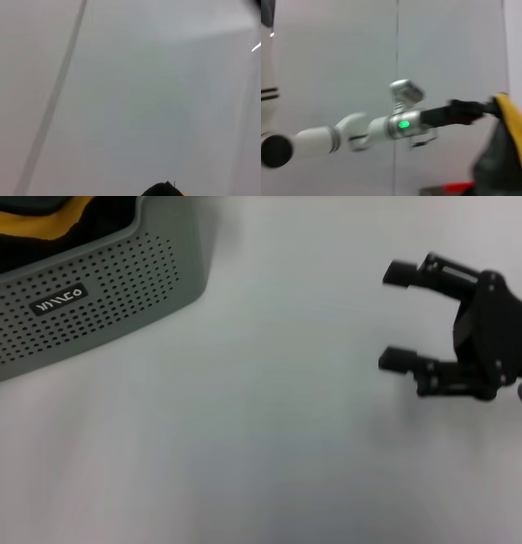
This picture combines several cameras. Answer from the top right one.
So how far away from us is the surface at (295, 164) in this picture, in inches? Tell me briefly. The range from the camera to the surface at (295, 164) is 28.8 inches.
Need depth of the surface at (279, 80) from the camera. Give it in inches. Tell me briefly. From the lens, the surface at (279, 80) is about 29.2 inches away.
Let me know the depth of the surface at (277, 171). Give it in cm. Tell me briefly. Measured from the camera, the surface at (277, 171) is 71.8 centimetres away.
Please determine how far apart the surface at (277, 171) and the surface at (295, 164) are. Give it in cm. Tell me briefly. The surface at (295, 164) lies at a distance from the surface at (277, 171) of about 5.0 centimetres.
